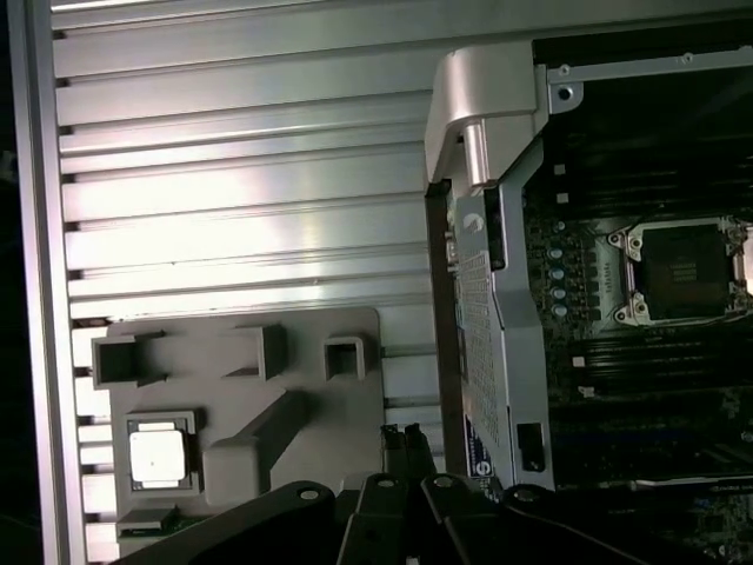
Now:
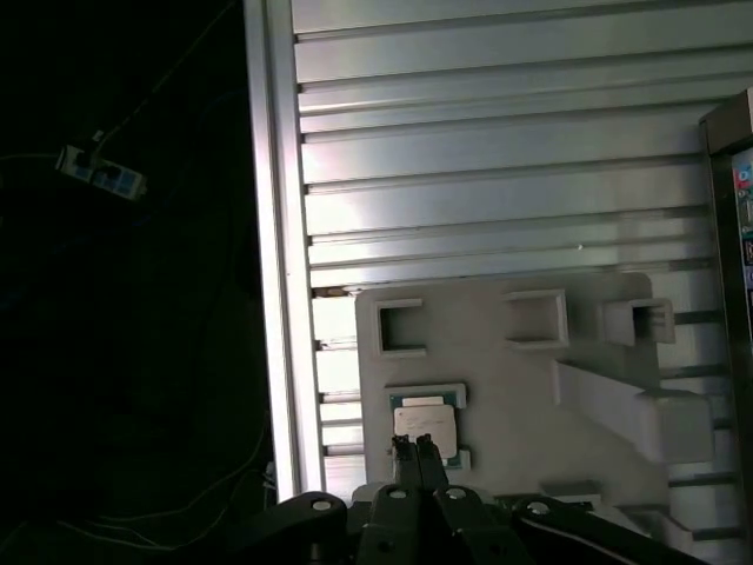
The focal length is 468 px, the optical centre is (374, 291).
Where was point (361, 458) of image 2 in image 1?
[114, 477]
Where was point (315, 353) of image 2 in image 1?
[75, 380]
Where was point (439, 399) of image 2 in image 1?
[170, 425]
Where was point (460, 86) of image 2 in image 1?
[208, 128]
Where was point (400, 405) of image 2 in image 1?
[136, 430]
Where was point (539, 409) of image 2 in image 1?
hidden
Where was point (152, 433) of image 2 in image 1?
hidden
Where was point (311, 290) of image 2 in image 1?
[72, 321]
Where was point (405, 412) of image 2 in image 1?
[139, 437]
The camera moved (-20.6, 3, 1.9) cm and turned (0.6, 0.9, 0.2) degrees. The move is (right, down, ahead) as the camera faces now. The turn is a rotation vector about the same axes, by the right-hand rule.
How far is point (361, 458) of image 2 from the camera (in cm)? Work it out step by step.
Match in image 1: (114, 477)
Lens distortion: small
With the camera's turn undone = (114, 477) rotated by (-0.6, -0.9, -0.2) degrees = (104, 485)
Shift in x = 104 - 361 = -257 px
Pixels from centre = 104 - 374 = -270 px
Depth = (focal length × move right - pixels from centre × move ahead) / shift = (468 × (-20.6) - (-270) × 1.9) / (-257) = (-9640.8 - (-513)) / (-257) = -9127.8 / (-257) = 35.5 cm
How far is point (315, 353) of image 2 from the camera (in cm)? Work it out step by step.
Match in image 1: (75, 380)
Lens distortion: small
With the camera's turn undone = (75, 380) rotated by (-0.6, -0.9, -0.2) degrees = (64, 387)
Shift in x = 64 - 315 = -251 px
Pixels from centre = 64 - 374 = -310 px
Depth = (focal length × move right - pixels from centre × move ahead) / shift = (468 × (-20.6) - (-310) × 1.9) / (-251) = (-9640.8 - (-589)) / (-251) = -9051.8 / (-251) = 36.1 cm
